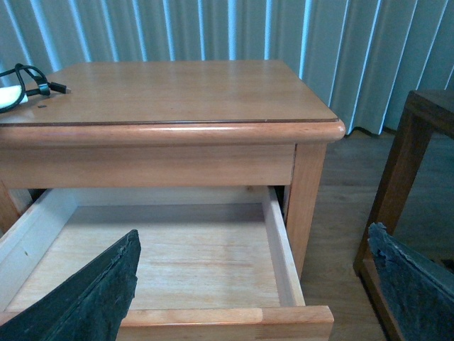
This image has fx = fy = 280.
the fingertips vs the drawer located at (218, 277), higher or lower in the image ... Higher
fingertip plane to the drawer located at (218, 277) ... 17.8 cm
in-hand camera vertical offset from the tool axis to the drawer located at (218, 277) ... 23.5 cm down
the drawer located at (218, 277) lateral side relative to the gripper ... Left
